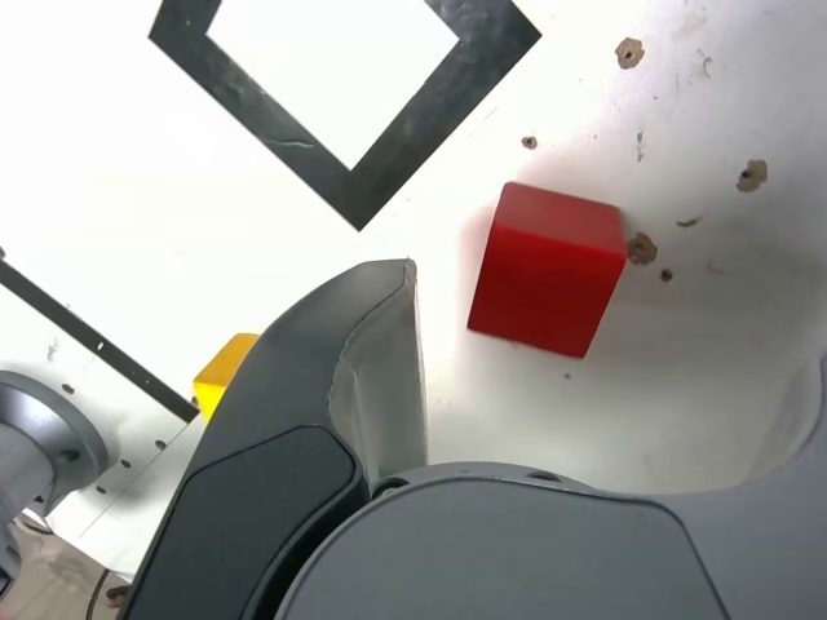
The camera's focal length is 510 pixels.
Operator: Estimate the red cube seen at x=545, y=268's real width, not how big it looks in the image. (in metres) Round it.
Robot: 0.04 m
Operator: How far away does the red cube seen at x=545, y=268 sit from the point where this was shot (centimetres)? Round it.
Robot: 15 cm
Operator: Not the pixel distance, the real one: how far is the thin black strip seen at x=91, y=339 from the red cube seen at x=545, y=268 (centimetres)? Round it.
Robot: 27 cm
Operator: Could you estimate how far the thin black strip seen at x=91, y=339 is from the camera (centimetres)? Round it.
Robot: 29 cm
